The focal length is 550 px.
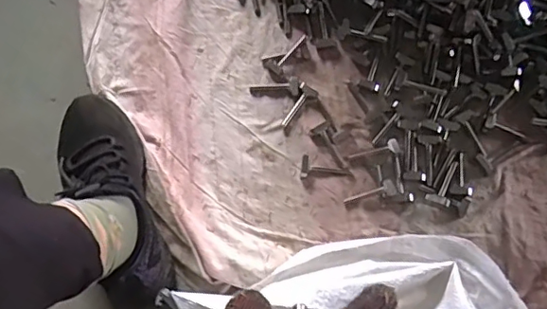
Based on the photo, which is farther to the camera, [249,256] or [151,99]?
[151,99]

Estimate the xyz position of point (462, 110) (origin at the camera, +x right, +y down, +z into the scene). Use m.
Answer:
(0.231, -0.054, 0.677)

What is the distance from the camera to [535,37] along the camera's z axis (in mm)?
677

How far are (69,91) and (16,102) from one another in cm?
6.9

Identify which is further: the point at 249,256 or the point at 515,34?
the point at 515,34

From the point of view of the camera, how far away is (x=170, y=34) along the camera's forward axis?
27.31 inches

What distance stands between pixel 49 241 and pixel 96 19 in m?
0.389

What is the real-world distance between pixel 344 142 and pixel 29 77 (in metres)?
0.400

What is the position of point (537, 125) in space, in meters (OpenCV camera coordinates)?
(0.320, -0.035, 0.672)

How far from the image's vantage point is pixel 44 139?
65.7cm

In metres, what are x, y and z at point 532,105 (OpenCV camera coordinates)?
(0.316, -0.060, 0.676)

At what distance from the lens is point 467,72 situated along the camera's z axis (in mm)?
686

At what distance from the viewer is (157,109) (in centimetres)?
67.5

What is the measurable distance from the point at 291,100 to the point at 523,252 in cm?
32.1

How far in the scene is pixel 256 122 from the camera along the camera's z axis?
0.675 metres

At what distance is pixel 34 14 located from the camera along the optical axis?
723 millimetres

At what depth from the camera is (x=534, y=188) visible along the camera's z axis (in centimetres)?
65.5

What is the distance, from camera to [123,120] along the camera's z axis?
0.648 meters

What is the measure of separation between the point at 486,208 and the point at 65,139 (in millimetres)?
492

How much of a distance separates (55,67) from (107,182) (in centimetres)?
22.9

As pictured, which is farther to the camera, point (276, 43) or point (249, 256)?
point (276, 43)
